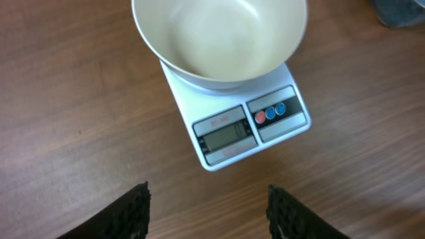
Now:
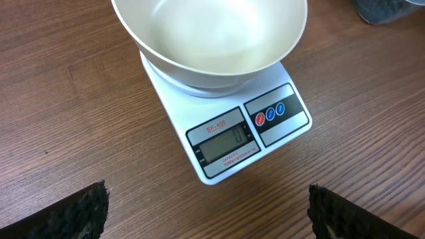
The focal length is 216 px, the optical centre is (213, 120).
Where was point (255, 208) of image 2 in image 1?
[250, 195]
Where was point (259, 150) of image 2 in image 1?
[257, 145]
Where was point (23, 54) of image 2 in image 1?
[64, 50]
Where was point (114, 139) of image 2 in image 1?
[133, 125]
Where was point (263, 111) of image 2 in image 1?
[264, 110]
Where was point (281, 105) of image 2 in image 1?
[282, 105]
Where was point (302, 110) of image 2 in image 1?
[301, 111]
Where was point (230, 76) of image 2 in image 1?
[226, 82]
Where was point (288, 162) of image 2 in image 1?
[284, 158]
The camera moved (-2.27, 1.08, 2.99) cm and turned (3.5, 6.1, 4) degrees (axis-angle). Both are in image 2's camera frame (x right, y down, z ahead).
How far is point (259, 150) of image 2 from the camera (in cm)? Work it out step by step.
In image 1: (257, 145)
Lens distortion: small
With the camera's turn undone = (257, 145) rotated by (-3.5, -6.1, -4) degrees = (236, 156)
Disparity in x = 236 - 259 = -23 px
Pixels from centre = 236 - 213 = 23 px
Depth = (focal length * move right - pixels from centre * move ahead) / disparity = (216 * (-2.27) - 23 * 2.99) / (-23) = (-490.32 - 68.77) / (-23) = -559.09 / (-23) = 24.3 cm
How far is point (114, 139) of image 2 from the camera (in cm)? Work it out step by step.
In image 1: (133, 125)
Lens distortion: small
With the camera's turn undone = (133, 125) rotated by (-3.5, -6.1, -4) degrees = (106, 145)
Disparity in x = 106 - 114 = -8 px, too small to triangulate
Depth ≈ 23.2 cm
